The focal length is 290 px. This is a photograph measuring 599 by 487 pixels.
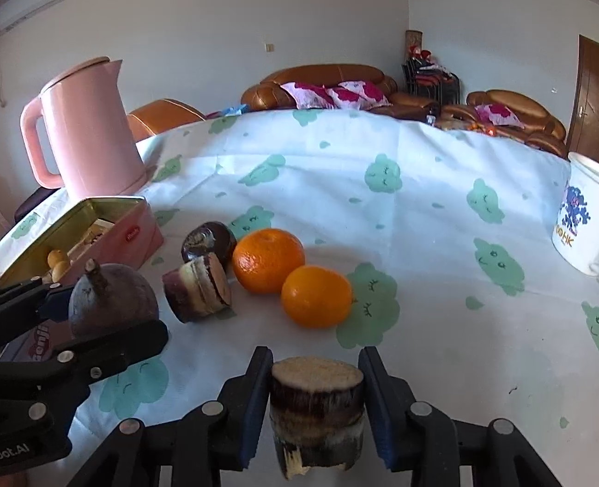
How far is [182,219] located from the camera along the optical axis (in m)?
0.284

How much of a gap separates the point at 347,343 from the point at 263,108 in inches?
99.79

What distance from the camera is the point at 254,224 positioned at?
0.257 m

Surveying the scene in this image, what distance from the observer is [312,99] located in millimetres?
2213

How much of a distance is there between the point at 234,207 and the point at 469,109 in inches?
136.86

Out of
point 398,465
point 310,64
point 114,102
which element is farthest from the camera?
point 310,64

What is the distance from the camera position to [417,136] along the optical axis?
0.312m

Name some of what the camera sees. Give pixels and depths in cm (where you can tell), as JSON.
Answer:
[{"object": "tablecloth", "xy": [426, 250], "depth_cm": 20.8}, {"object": "kettle", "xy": [88, 133]}, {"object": "mug", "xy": [588, 221]}]

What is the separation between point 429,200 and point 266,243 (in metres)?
0.188

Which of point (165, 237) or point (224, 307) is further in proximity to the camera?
point (165, 237)

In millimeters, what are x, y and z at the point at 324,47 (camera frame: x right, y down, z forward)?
(254, -2302, 2725)

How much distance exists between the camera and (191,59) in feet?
6.626

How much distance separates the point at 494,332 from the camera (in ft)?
0.456

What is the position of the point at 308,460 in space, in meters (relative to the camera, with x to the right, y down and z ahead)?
(0.002, 0.079, 0.081)

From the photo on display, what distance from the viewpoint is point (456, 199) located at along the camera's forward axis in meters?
0.274

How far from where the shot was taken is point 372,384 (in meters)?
0.088

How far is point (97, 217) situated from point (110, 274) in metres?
0.264

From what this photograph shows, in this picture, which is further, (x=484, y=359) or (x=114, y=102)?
(x=114, y=102)
